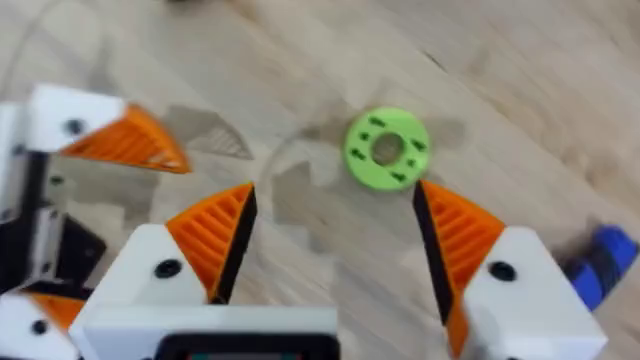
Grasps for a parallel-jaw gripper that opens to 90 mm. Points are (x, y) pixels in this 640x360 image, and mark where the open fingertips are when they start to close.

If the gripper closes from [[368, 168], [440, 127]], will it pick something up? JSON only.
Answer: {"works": false, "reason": "finger_hits_object"}

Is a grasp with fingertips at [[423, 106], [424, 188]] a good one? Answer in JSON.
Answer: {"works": false, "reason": "slips"}

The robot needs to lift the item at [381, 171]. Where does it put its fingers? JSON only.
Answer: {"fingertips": [[373, 195], [385, 144]]}

